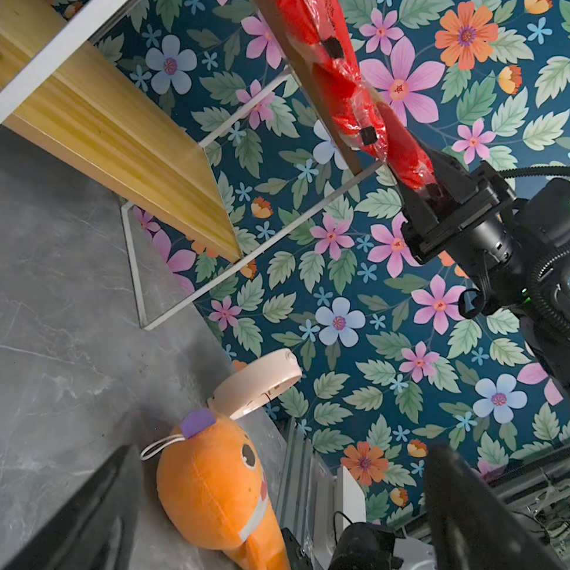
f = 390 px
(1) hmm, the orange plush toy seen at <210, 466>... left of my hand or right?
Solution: left
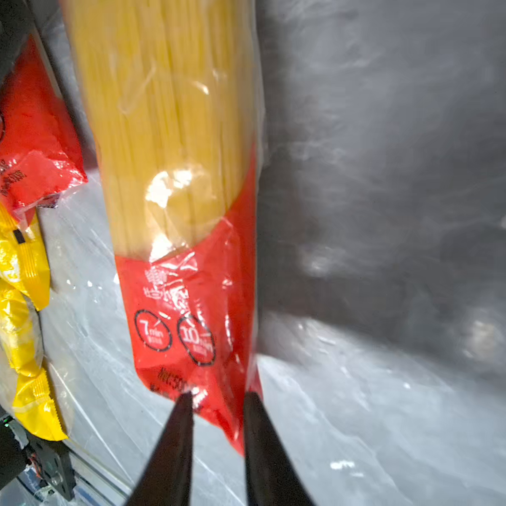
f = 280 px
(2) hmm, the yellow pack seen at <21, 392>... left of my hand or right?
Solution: left
